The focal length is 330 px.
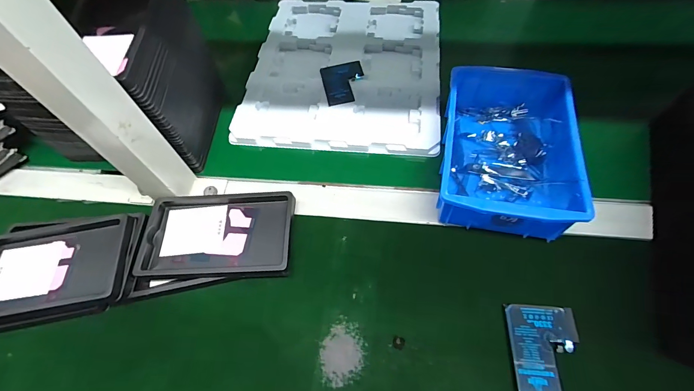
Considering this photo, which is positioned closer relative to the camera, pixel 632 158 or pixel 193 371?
pixel 193 371

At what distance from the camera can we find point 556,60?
20.84 inches

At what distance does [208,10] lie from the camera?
1.006 meters

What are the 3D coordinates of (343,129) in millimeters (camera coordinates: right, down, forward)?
(-4, -87, 438)

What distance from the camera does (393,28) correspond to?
562 millimetres

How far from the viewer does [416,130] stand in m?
0.434

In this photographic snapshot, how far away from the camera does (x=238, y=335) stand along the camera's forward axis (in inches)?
12.69

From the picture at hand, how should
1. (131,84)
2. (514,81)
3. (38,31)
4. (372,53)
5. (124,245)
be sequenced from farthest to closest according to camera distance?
(372,53), (514,81), (124,245), (131,84), (38,31)

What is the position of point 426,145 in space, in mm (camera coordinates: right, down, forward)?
(98, -62, 416)

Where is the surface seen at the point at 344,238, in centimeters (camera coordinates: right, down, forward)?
(-0.3, 4.7, 36.9)

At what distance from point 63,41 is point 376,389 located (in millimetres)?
369

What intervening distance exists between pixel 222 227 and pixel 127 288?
0.351ft

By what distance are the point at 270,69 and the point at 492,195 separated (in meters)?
0.372

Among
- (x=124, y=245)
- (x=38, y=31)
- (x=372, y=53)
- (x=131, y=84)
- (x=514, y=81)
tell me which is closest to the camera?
(x=38, y=31)

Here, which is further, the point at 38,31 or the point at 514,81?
the point at 514,81

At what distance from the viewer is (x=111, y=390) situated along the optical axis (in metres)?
0.309

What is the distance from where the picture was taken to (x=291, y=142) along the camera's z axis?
1.428 feet

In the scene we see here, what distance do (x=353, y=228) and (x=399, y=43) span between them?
0.329m

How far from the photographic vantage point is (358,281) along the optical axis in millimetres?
342

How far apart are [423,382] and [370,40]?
47.3cm

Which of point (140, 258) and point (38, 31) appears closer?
point (38, 31)

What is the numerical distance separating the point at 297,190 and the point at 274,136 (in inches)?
3.48

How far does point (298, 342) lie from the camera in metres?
0.318
